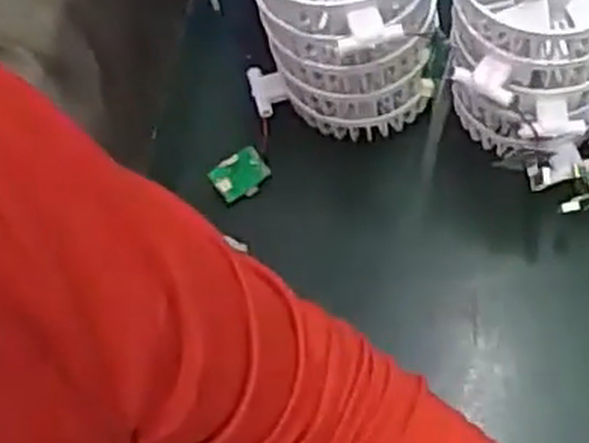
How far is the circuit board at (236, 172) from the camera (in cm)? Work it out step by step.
Opposite edges: (216, 192), (264, 160)
True size ≈ 3.3 cm
Size in pixels = √((264 − 216)² + (192 − 160)²) = 58 px
Focal length ≈ 910 px
Depth = focal length × true size ÷ size in pixels = 910 × 3.3 ÷ 58 = 51.8 cm
